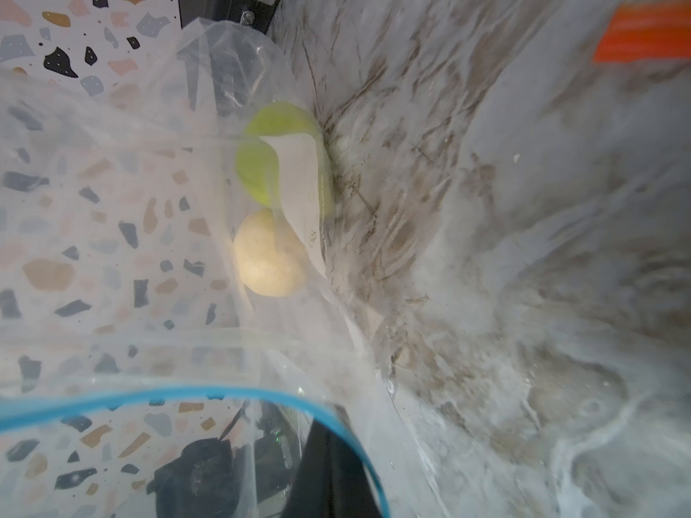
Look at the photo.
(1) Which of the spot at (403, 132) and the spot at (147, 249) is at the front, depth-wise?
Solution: the spot at (403, 132)
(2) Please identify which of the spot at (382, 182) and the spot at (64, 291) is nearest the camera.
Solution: the spot at (382, 182)
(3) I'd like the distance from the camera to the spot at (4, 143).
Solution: 0.42 m
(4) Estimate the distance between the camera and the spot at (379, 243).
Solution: 0.20 m
